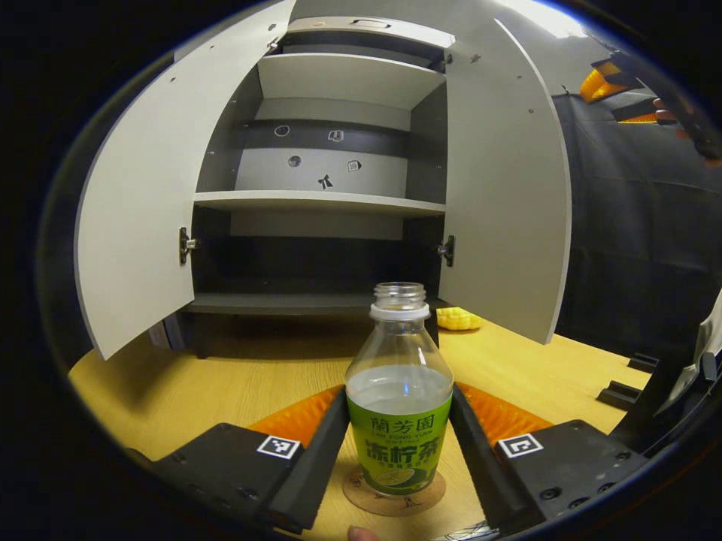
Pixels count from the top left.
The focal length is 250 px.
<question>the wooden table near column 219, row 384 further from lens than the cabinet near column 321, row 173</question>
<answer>no</answer>
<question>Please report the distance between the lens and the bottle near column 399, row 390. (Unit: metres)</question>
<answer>Close to 0.101 m.</answer>
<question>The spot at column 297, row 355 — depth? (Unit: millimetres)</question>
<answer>The depth is 419 mm.</answer>
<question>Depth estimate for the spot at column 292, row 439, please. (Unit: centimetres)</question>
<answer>The depth is 7.7 cm.</answer>
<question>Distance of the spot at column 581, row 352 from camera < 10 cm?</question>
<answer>no</answer>
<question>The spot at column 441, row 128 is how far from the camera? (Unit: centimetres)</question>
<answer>Its depth is about 44.5 cm.</answer>
